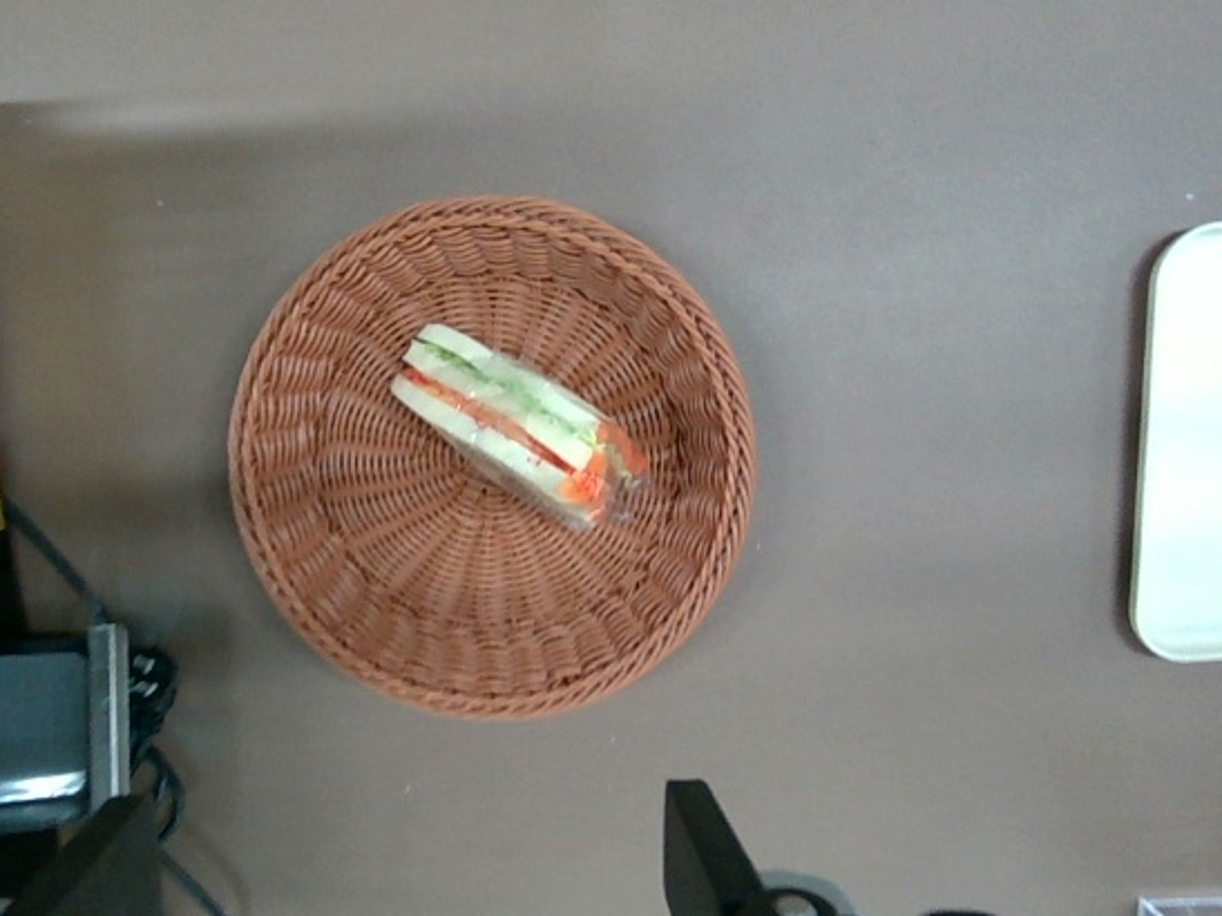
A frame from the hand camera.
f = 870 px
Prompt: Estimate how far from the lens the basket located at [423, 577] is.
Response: It's about 540 millimeters away.

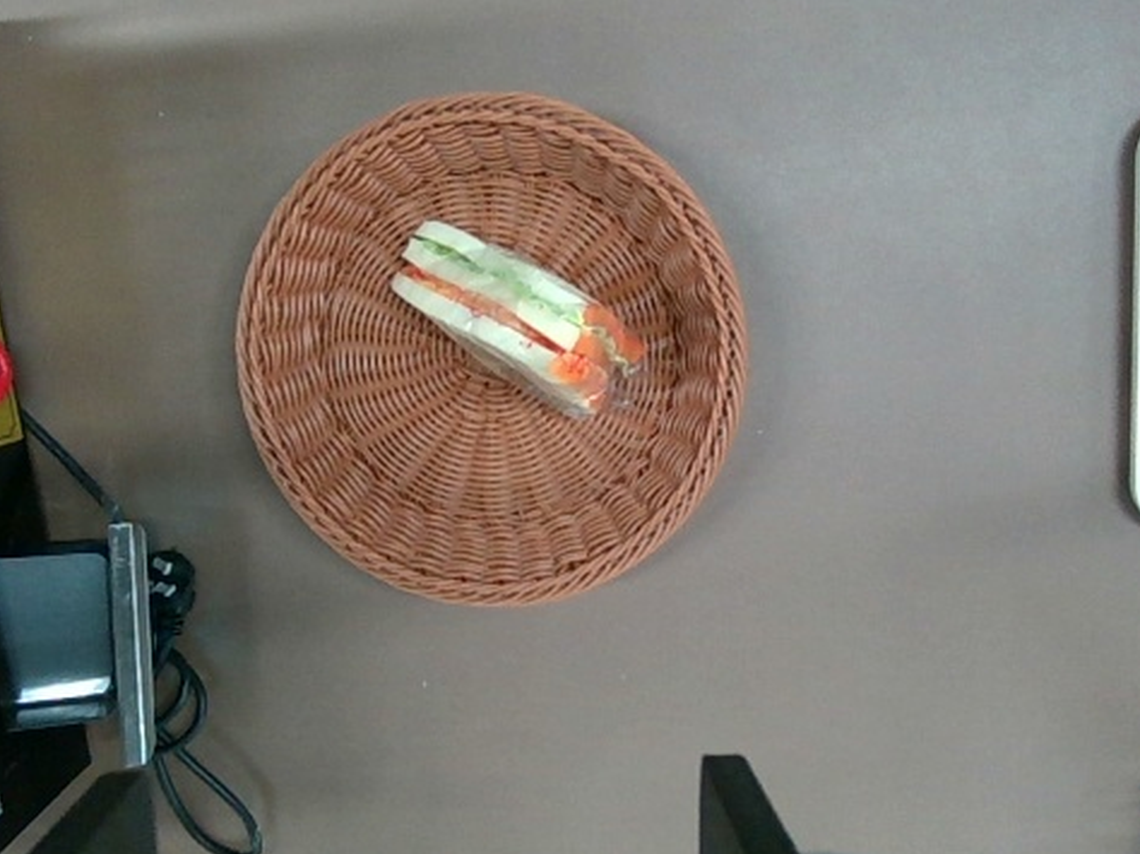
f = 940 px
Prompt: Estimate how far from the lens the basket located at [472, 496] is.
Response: It's about 595 millimeters away.

